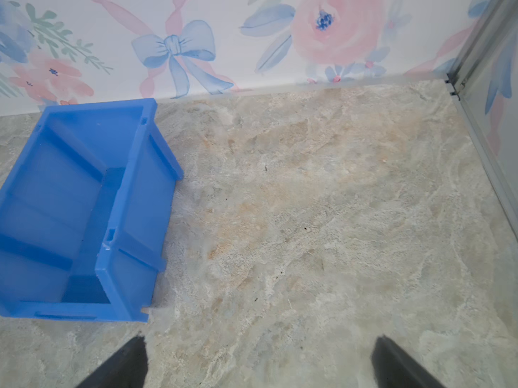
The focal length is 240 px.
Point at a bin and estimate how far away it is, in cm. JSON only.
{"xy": [46, 192], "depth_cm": 30.6}
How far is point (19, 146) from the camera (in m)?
0.460
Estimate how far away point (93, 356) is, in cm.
28.9
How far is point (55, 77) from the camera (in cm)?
45.9
